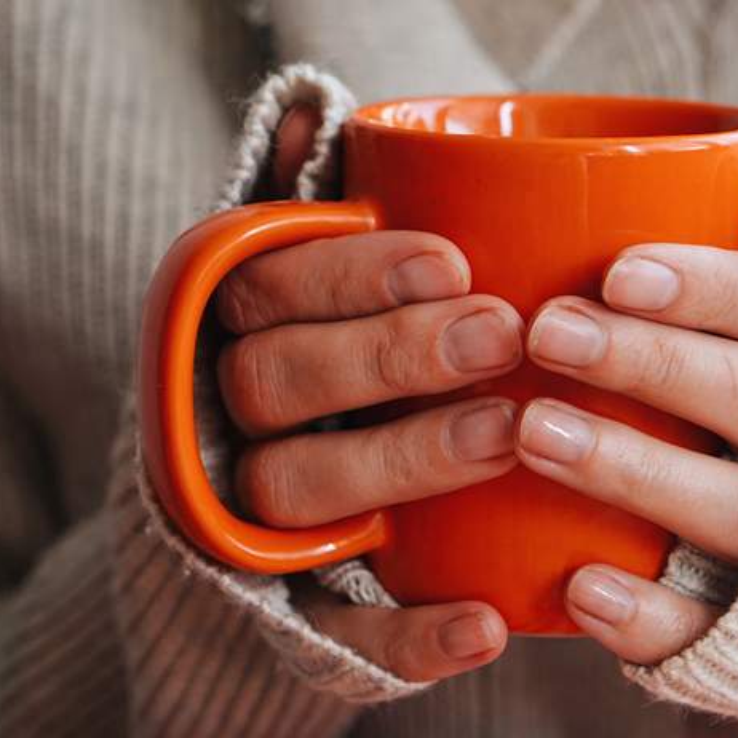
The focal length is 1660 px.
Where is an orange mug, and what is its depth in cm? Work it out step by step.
Pixel: (518, 253)
Opposite edges: (235, 564), (686, 104)
Apparent size = √((686 − 235)² + (564 − 104)²) = 644 px
Real size ≈ 12.5 cm
Depth = focal length × real size / apparent size = 1660 × 12.5 / 644 = 32.2 cm
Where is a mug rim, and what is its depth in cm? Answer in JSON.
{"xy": [577, 141], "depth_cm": 30.8}
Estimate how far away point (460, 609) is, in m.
0.34
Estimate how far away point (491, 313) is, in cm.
31.6
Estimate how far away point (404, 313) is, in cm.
33.0
